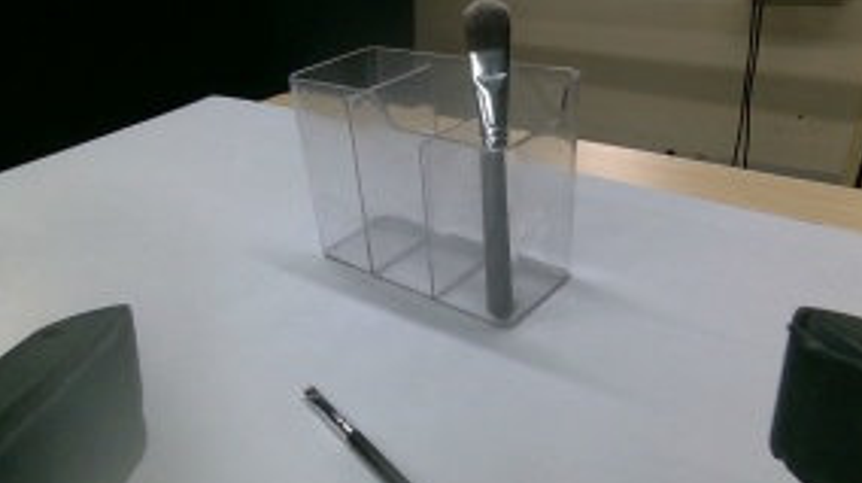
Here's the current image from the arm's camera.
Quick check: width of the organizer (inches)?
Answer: 5.1
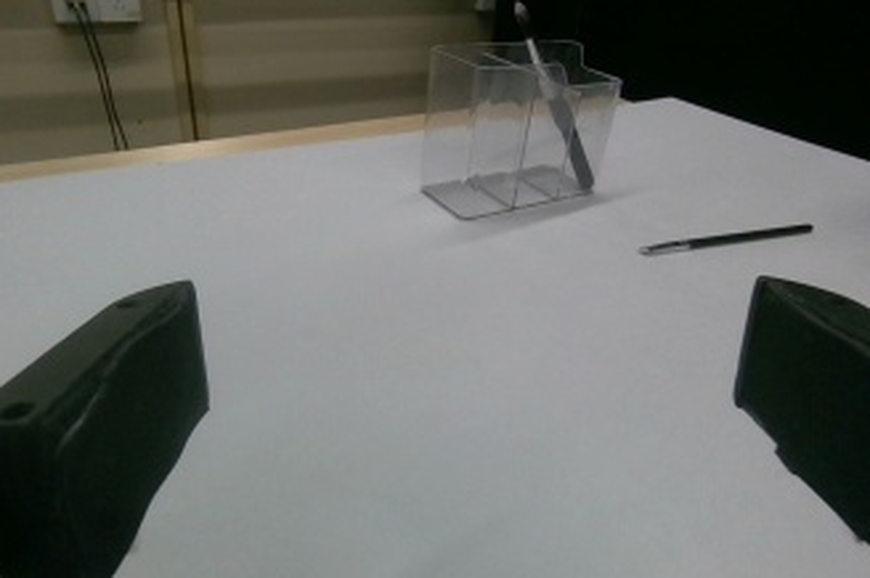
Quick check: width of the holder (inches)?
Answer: 5.1
